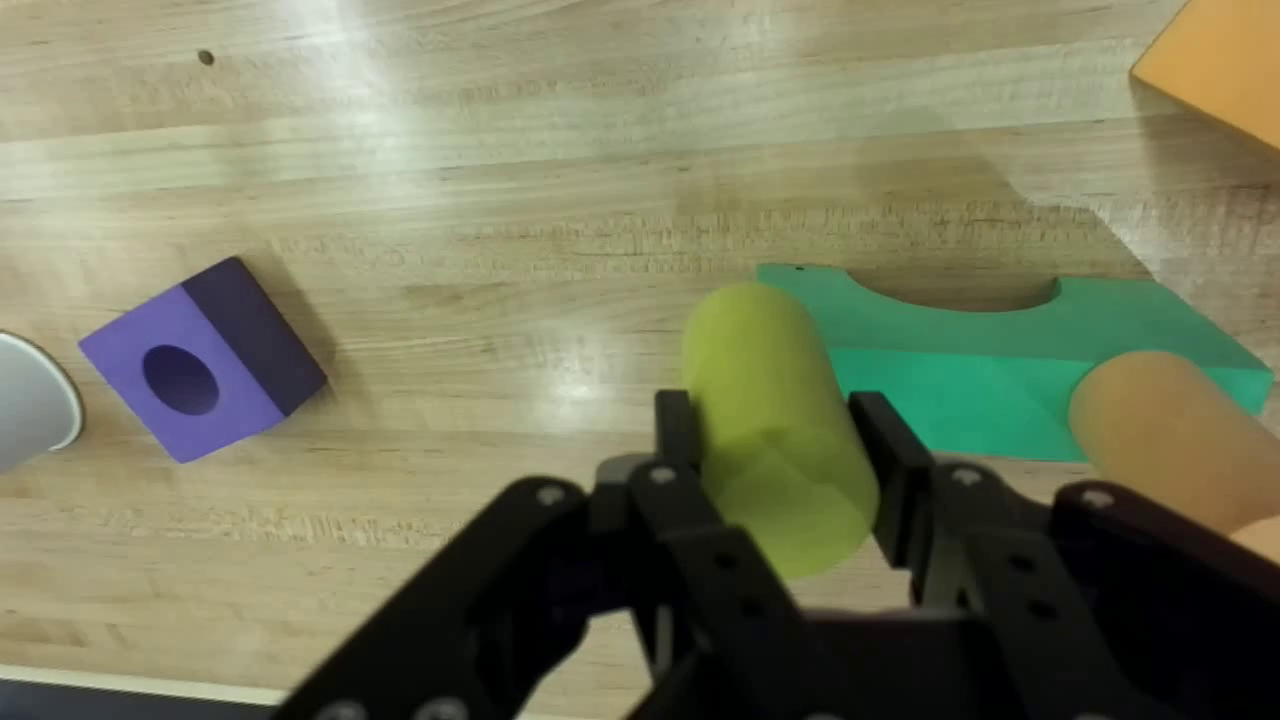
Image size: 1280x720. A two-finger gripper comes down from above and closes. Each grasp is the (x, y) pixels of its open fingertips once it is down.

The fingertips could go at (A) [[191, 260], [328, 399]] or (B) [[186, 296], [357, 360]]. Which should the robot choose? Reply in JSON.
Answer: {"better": "A", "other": "finger_hits_object"}

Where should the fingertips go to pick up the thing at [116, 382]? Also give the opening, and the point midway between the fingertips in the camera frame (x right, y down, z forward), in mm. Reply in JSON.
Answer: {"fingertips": [[191, 260], [304, 413]], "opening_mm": 88, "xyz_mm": [-190, -10, 357]}

